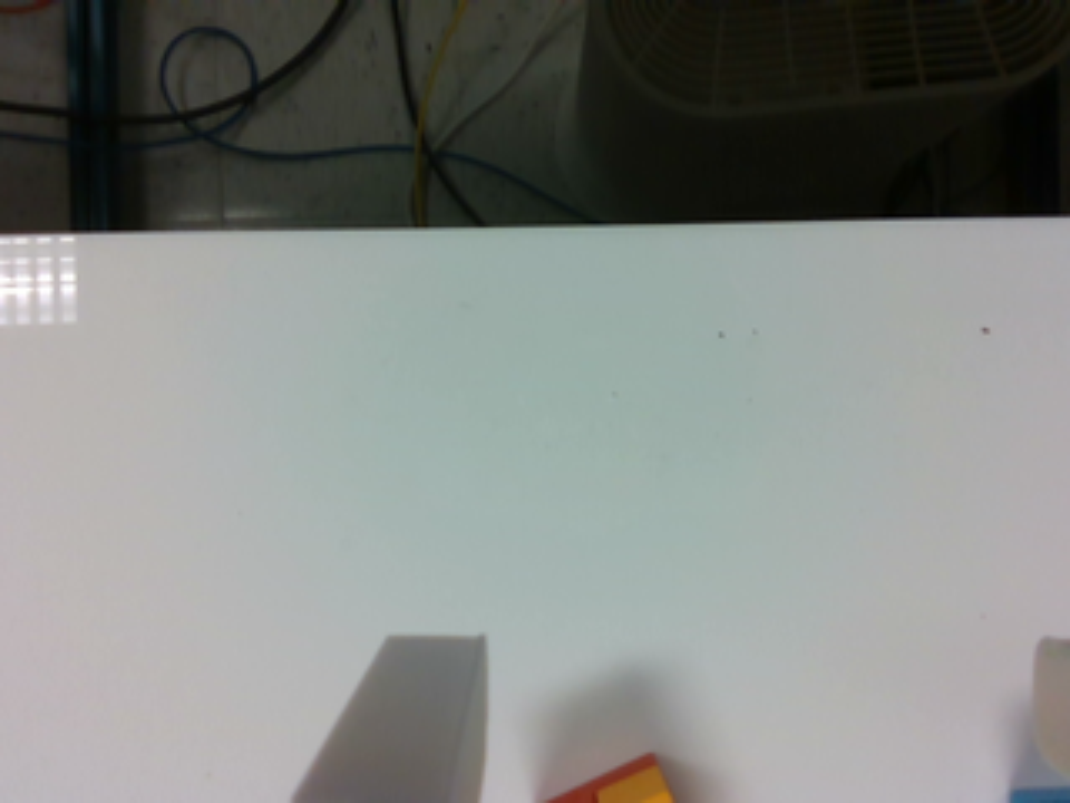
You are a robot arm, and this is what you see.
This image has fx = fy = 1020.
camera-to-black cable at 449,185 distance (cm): 121
